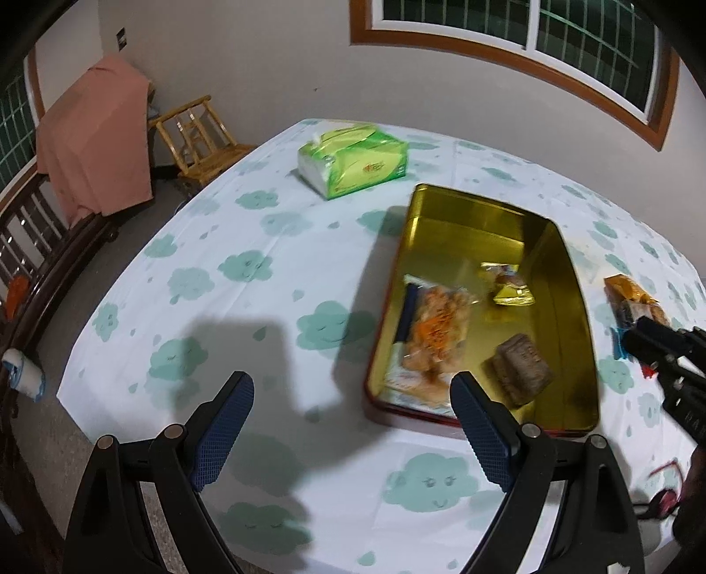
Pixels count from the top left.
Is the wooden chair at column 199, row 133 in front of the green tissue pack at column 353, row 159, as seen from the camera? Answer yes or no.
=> no
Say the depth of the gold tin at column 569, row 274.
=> The depth is 202 mm.
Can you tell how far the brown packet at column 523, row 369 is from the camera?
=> I'd estimate 171 mm.
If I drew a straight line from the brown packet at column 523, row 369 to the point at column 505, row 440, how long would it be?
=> They're about 137 mm apart.
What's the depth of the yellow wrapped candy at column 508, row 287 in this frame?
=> The camera is 219 mm from the yellow wrapped candy at column 508, row 287.
